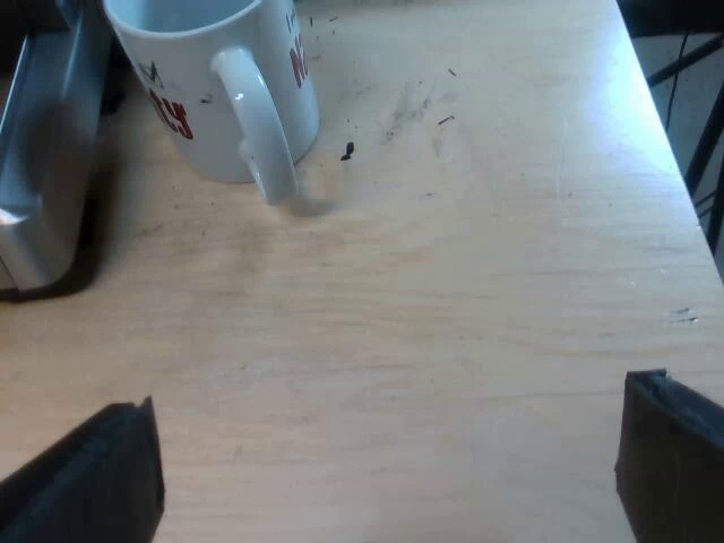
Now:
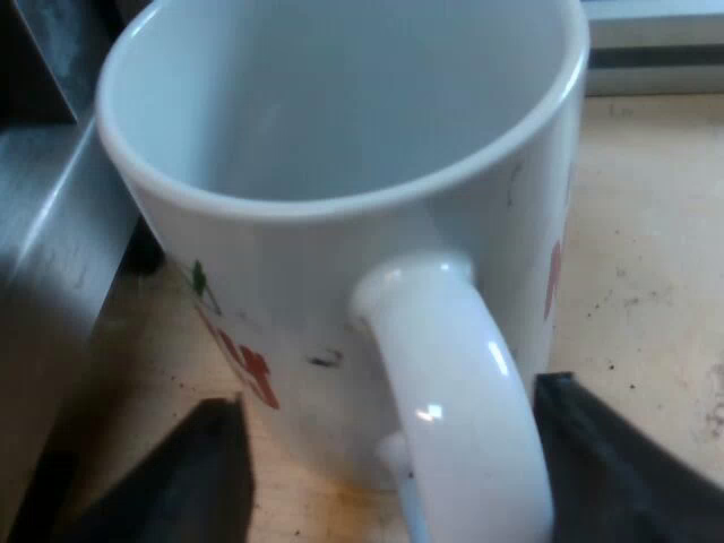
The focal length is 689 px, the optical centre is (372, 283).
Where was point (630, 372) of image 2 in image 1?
[356, 122]
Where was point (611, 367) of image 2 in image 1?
[348, 121]
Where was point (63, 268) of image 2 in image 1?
[80, 98]
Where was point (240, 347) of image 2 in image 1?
[172, 104]
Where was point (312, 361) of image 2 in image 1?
[201, 101]
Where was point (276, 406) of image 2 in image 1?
[191, 137]
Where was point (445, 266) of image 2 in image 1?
[240, 50]
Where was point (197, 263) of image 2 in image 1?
[152, 62]
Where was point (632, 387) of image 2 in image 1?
[356, 127]
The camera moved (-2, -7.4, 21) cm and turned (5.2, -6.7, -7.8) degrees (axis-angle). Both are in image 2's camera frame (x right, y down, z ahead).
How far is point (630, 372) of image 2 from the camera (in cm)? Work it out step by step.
Same point in image 1: (356, 122)
Lens distortion: small
With the camera's turn undone = (356, 122) rotated by (-5.2, 6.7, 7.8) degrees = (454, 191)
Shift in y = 191 - 372 = -181 px
Pixels from centre = 191 - 283 = -92 px
Depth = (focal length * move down - pixels from centre * move ahead) / shift = (689 * (-7.4) - (-92) * 21) / (-181) = (-5098.6 - (-1932)) / (-181) = -3166.6 / (-181) = 17.5 cm
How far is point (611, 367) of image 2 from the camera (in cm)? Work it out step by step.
Same point in image 1: (348, 121)
Lens distortion: small
With the camera's turn undone = (348, 121) rotated by (-5.2, 6.7, 7.8) degrees = (446, 189)
Shift in y = 189 - 367 = -178 px
Pixels from centre = 189 - 283 = -94 px
Depth = (focal length * move down - pixels from centre * move ahead) / shift = (689 * (-7.4) - (-94) * 21) / (-178) = (-5098.6 - (-1974)) / (-178) = -3124.6 / (-178) = 17.6 cm
